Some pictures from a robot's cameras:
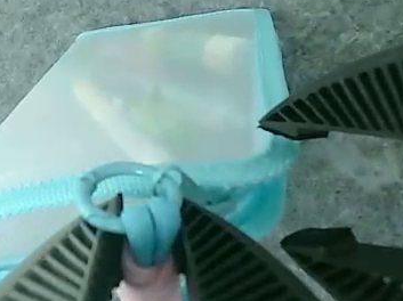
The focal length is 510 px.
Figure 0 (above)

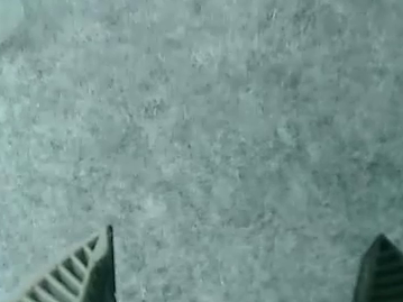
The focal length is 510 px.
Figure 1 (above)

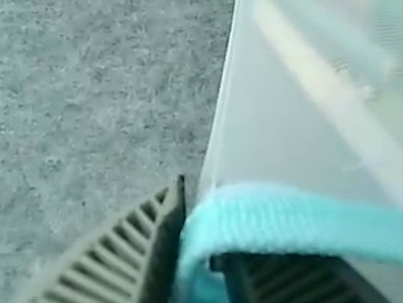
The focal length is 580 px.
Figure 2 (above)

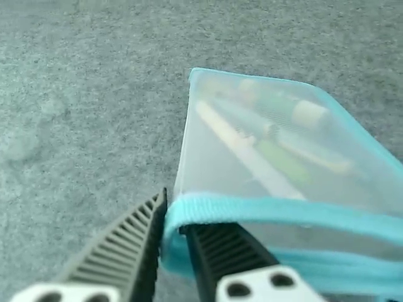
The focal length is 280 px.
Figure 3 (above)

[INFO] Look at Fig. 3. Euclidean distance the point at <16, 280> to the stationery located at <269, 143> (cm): 20.5
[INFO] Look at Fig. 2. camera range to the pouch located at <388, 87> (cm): 21.1
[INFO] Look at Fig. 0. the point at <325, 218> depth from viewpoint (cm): 27.3
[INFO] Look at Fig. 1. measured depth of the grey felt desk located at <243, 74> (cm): 19.8
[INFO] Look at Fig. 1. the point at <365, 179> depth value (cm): 19.2
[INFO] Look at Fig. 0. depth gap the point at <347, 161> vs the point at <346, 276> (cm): 13.9
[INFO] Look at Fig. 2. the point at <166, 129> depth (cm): 22.9
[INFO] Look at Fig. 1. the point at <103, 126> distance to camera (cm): 20.1
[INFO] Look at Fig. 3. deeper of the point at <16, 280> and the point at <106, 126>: point at <106, 126>
